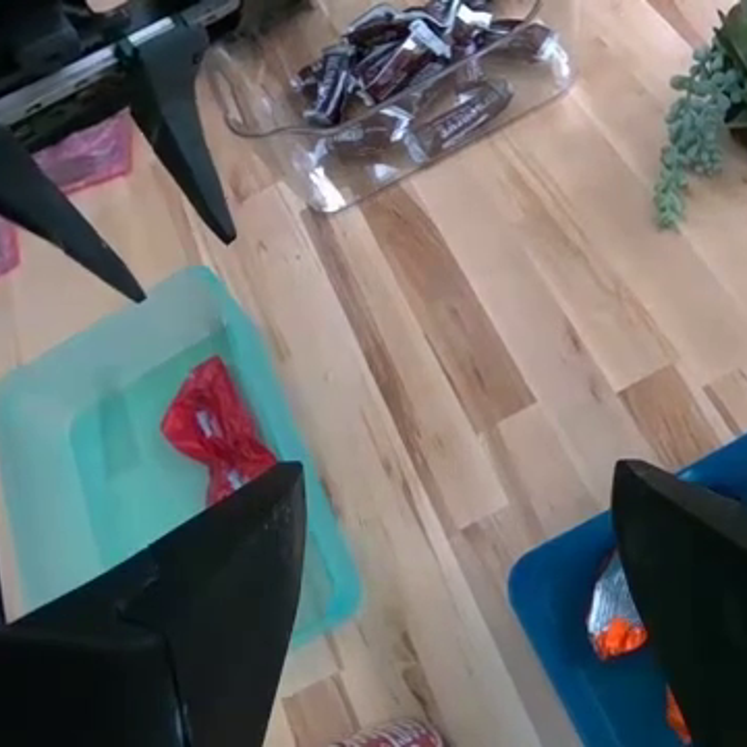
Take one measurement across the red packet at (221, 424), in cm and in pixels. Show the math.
True size: about 5.5 cm
Edges: (181, 450), (247, 408)
Apparent size = sqrt((247 - 181)^2 + (450 - 408)^2) = 78 px
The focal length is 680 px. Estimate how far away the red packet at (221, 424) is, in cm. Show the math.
Depth = focal length * true size / apparent size = 680 * 5.5 / 78 = 47.9 cm
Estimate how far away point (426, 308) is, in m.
0.471
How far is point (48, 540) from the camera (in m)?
0.461
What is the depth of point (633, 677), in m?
0.352
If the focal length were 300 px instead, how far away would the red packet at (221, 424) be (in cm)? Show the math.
Depth = focal length * true size / apparent size = 300 * 5.5 / 78 = 21.2 cm
